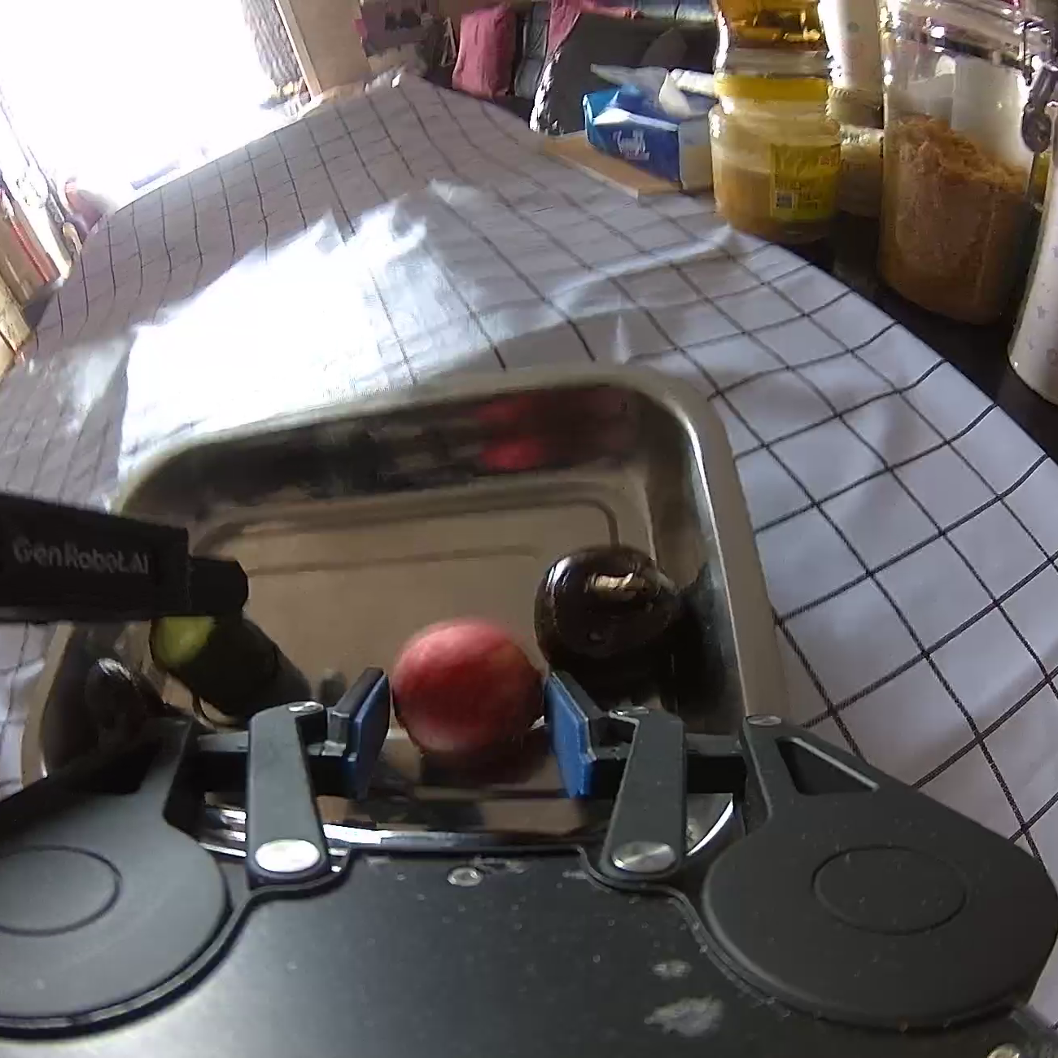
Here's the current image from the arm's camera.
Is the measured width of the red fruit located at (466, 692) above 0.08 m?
no

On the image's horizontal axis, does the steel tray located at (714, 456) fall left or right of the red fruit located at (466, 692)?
right

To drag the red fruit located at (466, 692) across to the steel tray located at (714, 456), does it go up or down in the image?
up

